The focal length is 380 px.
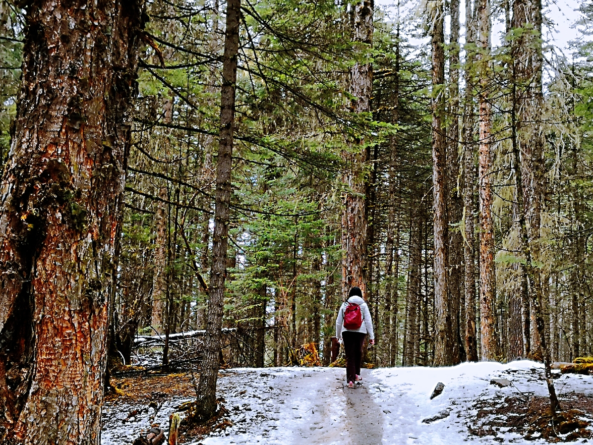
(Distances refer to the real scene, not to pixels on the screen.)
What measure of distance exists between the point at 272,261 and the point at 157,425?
10.3 metres

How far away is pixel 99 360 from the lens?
2498 millimetres

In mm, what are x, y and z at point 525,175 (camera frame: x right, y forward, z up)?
(6172, 10117, 1270)

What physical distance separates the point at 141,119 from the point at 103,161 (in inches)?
122

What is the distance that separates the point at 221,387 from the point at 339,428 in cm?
270

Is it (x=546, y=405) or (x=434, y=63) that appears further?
(x=434, y=63)

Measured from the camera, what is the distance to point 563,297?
1794 centimetres

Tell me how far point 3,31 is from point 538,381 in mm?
8679

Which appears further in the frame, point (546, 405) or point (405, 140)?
point (405, 140)

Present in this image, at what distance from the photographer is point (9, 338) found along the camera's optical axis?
2156 millimetres

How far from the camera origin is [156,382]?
7.98 m

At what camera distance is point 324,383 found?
812 cm

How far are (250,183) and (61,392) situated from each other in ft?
21.3

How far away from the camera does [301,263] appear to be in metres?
14.3

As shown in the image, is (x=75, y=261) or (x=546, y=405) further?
(x=546, y=405)

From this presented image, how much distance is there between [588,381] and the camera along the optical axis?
630 centimetres

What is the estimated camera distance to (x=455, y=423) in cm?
544

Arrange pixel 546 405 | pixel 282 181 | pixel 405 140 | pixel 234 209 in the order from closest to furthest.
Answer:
pixel 546 405 < pixel 234 209 < pixel 282 181 < pixel 405 140

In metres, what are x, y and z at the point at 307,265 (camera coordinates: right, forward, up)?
(0.39, 13.61, -1.54)

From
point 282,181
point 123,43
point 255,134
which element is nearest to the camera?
point 123,43

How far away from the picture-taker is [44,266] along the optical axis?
2285 millimetres

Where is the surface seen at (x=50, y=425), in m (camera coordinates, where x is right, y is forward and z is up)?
(-1.43, 2.18, -1.18)

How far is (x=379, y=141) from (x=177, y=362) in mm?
7243
